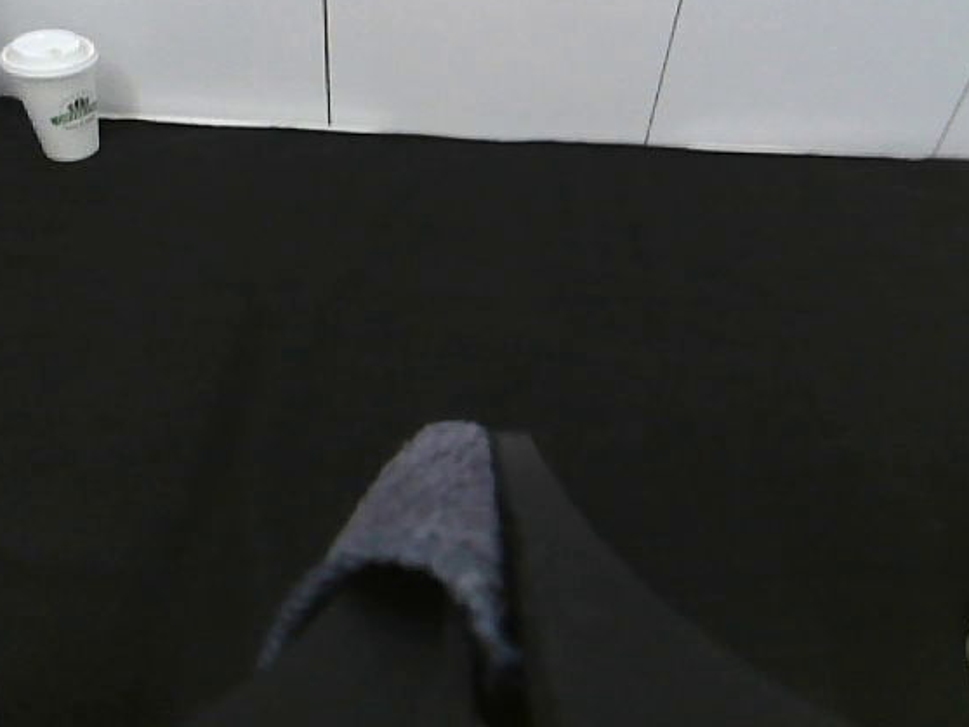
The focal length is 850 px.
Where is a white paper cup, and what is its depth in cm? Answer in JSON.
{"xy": [58, 92], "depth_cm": 90.7}
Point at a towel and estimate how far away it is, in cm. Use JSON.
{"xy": [433, 521], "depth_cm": 9.2}
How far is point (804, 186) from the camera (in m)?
1.041
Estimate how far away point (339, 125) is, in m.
1.081
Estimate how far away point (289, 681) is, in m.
0.065
